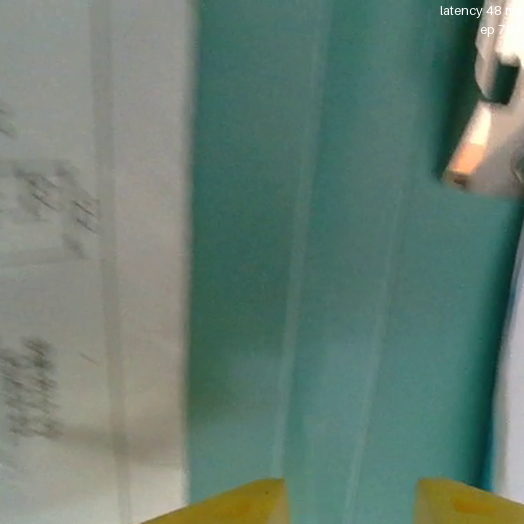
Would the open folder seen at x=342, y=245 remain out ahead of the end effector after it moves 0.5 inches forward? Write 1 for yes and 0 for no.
1
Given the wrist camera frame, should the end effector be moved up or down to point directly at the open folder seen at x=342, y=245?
Up, in the camera frame.
